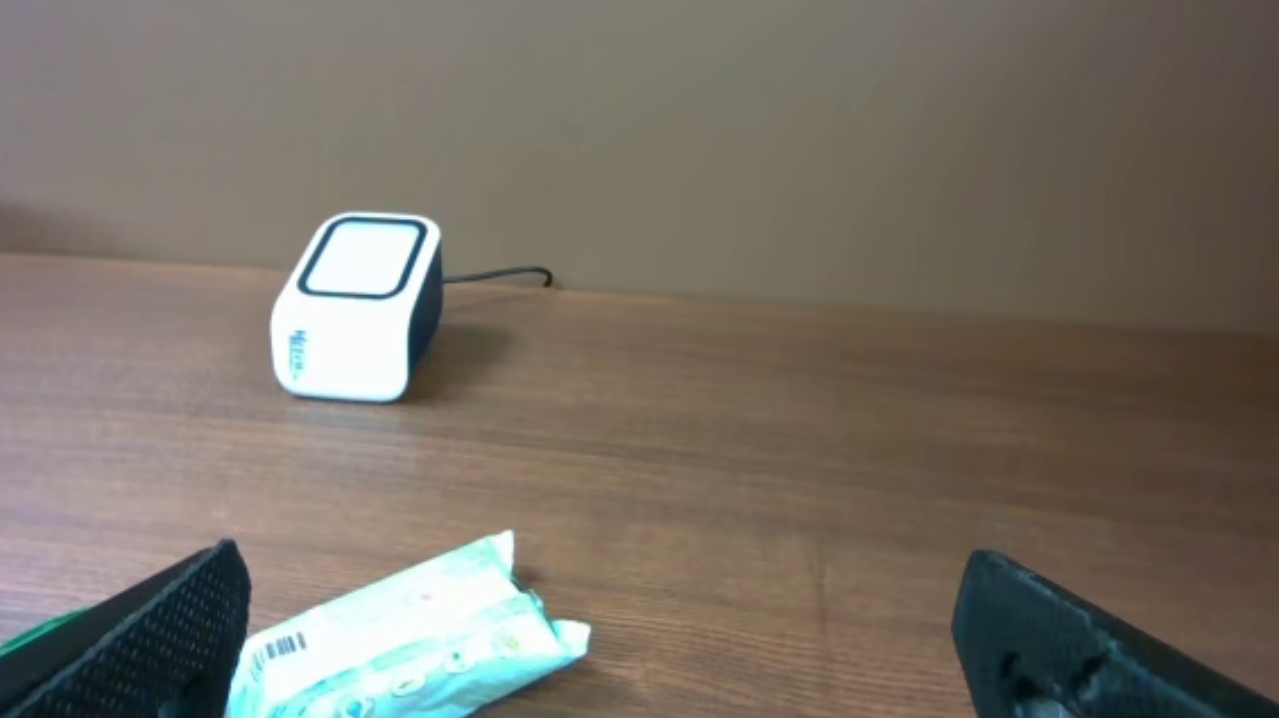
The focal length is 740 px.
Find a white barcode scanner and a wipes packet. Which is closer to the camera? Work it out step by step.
White barcode scanner: at (361, 302), depth ≈ 45.5 cm
Wipes packet: at (440, 637), depth ≈ 26.6 cm
Depths: 26.6 < 45.5
Closer: wipes packet
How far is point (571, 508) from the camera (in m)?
0.381
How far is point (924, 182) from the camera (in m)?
0.571
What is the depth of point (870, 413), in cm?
46.8
